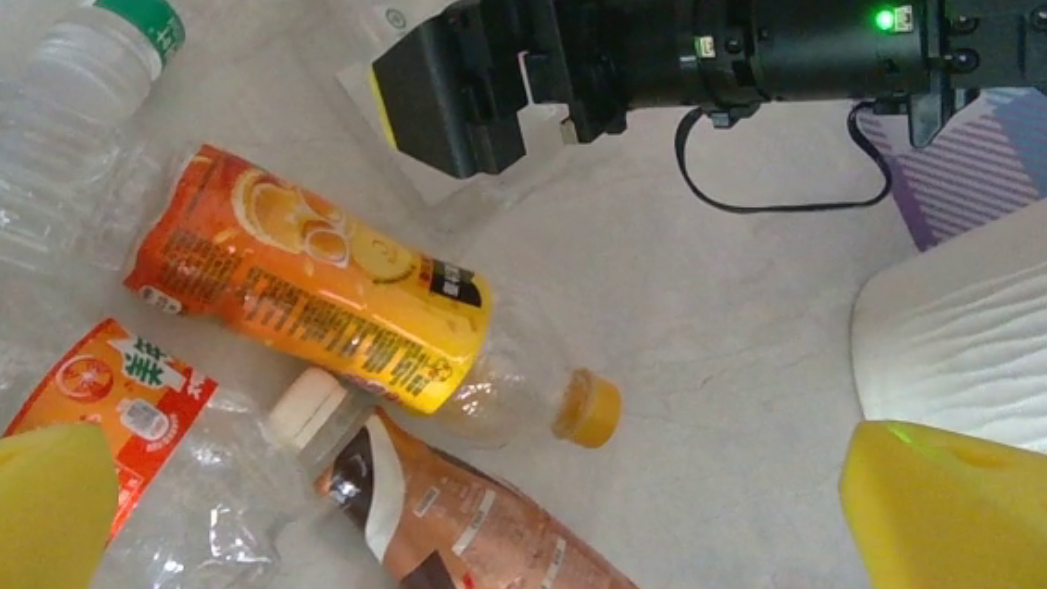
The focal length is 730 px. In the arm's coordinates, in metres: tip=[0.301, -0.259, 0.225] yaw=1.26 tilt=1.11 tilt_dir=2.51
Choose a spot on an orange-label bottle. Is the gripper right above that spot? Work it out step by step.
Orange-label bottle: pixel (306, 297)
Spot straight below the gripper: (185, 562)
Offset right in the picture ≈ 0.023 m
Offset up in the picture ≈ 0.083 m
Picture right, in the arm's axes = (cos(yaw), sin(yaw)) = (cos(1.26), sin(1.26)) = (0.306, 0.952)
Picture up, in the arm's axes = (-sin(yaw), cos(yaw)) = (-0.952, 0.306)
Move = offset right × picture right + offset up × picture up = 0.023 × (0.306, 0.952) + 0.083 × (-0.952, 0.306) = (-0.072, 0.047) m
Target = tip + move = (0.301, -0.259) + (-0.072, 0.047) = (0.229, -0.212) m
Distance to move = √((-0.072)² + 0.047²) = 0.086 m
Lined up (within 0.02 m)? 0.086 ≥ 0.02, so no
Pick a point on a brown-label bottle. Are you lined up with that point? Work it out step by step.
Brown-label bottle: pixel (445, 521)
Spot straight below the gripper: (185, 562)
Offset right in the picture ≈ 0.084 m
Offset up in the picture ≈ 0.016 m
Picture right, in the arm's axes = (cos(yaw), sin(yaw)) = (cos(1.26), sin(1.26)) = (0.306, 0.952)
Picture up, in the arm's axes = (-sin(yaw), cos(yaw)) = (-0.952, 0.306)
Move = offset right × picture right + offset up × picture up = 0.084 × (0.306, 0.952) + 0.016 × (-0.952, 0.306) = (0.010, 0.085) m
Target = tip + move = (0.301, -0.259) + (0.010, 0.085) = (0.311, -0.174) m
Distance to move = √(0.010² + 0.085²) = 0.086 m
Lined up (within 0.02 m)? 0.086 ≥ 0.02, so no
